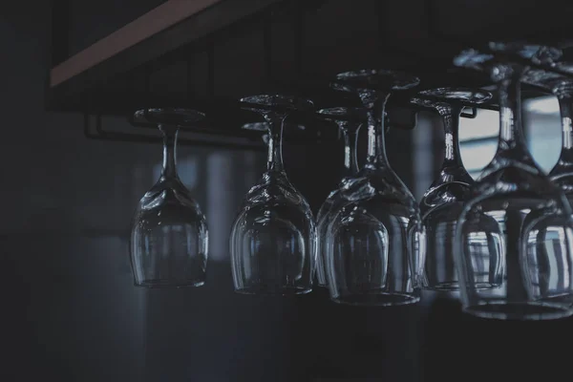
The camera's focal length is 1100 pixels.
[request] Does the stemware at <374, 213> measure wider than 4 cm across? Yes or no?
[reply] Yes
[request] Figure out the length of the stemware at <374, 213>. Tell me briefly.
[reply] I make the stemware at <374, 213> about 19.4 cm.
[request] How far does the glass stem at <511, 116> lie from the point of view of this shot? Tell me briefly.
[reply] Roughly 80.6 cm from the viewpoint.
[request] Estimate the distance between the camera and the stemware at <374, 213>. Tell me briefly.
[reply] Roughly 90.2 cm.
